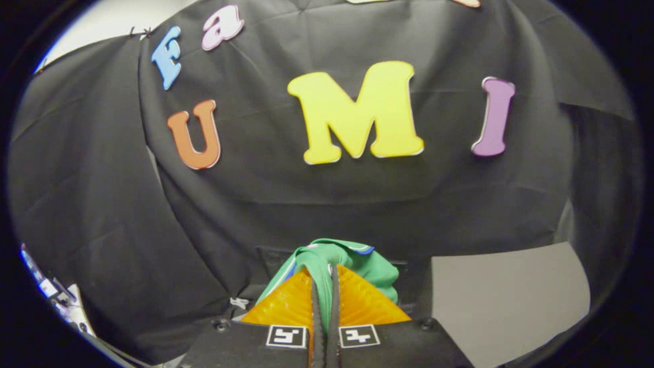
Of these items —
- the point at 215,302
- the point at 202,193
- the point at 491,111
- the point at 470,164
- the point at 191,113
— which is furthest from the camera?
the point at 215,302

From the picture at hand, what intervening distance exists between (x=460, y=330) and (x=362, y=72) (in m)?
0.69

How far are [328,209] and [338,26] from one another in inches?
27.61

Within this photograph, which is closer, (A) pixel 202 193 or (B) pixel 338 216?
(B) pixel 338 216

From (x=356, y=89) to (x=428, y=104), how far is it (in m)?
0.21

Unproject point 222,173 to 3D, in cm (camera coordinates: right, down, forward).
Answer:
(-42.8, -4.9, 82.5)

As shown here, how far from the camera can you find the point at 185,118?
2.431 feet

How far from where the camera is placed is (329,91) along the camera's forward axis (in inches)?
22.51

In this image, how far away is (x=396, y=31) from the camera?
453mm

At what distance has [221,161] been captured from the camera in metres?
0.80

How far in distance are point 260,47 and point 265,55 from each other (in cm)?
4.5

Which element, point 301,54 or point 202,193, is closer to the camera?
point 301,54

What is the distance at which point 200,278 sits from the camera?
97.8 cm

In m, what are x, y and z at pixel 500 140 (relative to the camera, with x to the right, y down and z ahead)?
(0.576, -0.169, 0.547)

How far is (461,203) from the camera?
2.222ft

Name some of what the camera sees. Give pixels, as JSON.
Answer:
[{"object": "flat pale grey panel", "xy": [506, 298]}, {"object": "booth wall", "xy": [95, 206]}]

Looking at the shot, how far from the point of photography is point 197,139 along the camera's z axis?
777 mm

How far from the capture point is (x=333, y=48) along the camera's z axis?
0.51 meters
